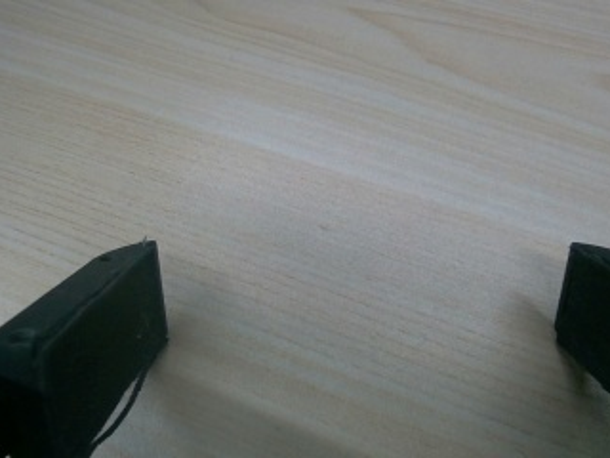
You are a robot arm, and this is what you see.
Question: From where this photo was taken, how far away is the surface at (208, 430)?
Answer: The depth is 8.8 cm.

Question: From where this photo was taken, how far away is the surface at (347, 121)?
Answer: The depth is 12.5 cm.

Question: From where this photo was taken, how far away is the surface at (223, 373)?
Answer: The depth is 9.3 cm.

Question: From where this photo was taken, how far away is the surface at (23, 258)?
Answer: The depth is 10.9 cm.

